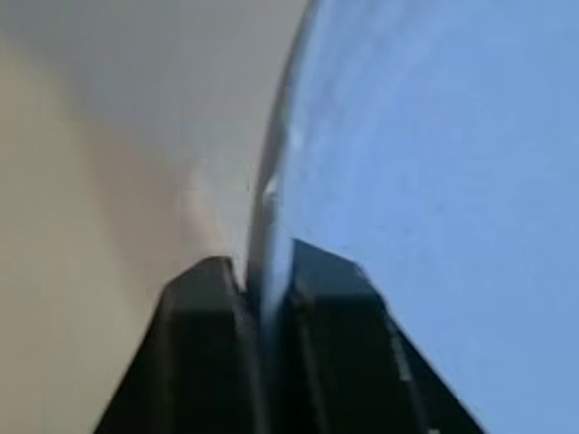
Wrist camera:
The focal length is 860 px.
Query: Estimate the distance from the camera to the blue plate at (571, 248). Answer in centimetres.
Result: About 14.4 cm.
Query: What is the distance between pixel (194, 309) and the blue plate at (571, 248), measured point to point in centimetres?
Result: About 8.7 cm.
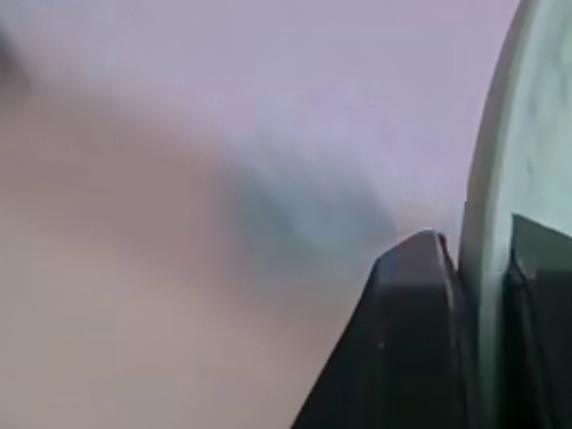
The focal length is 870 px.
Query: Estimate the distance from the camera to pixel (507, 259). Answer in centimetres.
Result: About 8.1 cm.
Query: What is the distance between pixel (513, 270) and pixel (557, 174), measured point to point in centimetres?
Result: About 4.4 cm.
